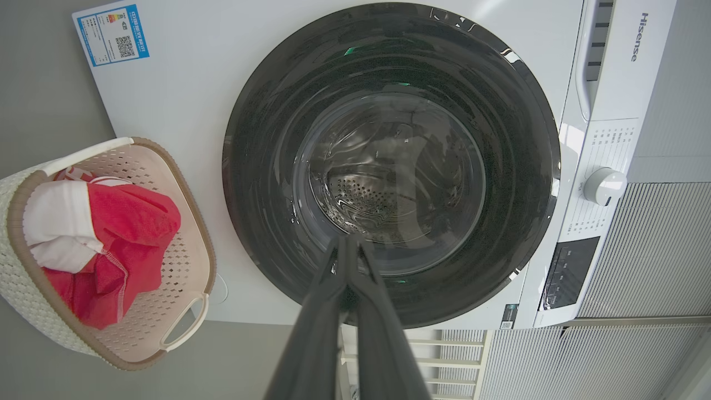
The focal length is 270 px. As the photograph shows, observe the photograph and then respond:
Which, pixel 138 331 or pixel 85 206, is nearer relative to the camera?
pixel 85 206

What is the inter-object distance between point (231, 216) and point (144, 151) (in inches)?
5.55

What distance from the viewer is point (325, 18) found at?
0.298 metres

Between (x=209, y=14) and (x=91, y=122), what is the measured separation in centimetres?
24.3

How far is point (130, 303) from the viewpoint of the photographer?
34.8 cm

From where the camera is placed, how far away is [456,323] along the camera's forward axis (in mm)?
502

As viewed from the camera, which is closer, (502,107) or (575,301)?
(502,107)

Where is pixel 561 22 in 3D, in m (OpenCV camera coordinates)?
(0.241, -0.199, 0.303)

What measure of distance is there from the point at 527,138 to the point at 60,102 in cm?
59.2

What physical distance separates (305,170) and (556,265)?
1.393 feet

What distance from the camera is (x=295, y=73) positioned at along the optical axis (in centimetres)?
32.3

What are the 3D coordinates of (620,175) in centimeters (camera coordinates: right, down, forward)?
(35.9, -2.5, 35.4)

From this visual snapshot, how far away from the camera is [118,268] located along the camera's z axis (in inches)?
12.64

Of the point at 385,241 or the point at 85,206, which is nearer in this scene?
the point at 85,206

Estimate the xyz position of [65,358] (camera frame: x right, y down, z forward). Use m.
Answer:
(-0.380, 0.216, 0.339)

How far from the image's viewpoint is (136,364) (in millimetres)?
316

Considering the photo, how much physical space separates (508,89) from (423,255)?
262 millimetres

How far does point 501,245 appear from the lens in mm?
382

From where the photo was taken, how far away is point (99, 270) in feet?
1.033

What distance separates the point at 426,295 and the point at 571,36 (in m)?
0.394

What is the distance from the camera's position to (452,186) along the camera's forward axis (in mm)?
401
